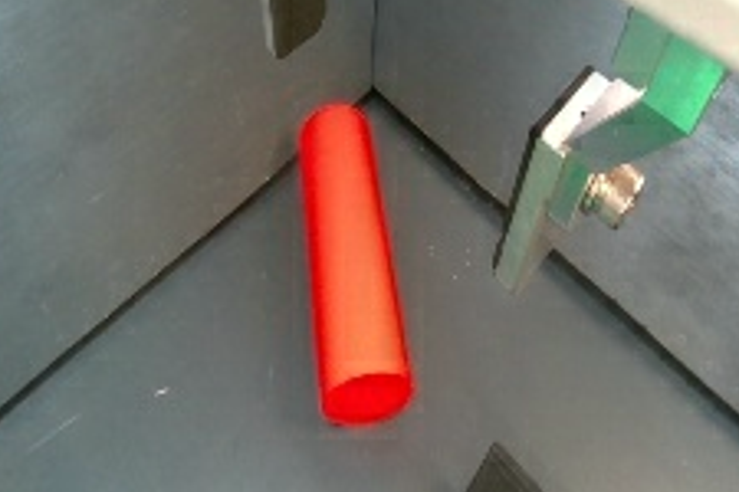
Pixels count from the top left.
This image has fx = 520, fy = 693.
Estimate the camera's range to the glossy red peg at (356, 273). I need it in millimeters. roughly 284 mm
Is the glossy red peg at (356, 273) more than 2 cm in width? yes
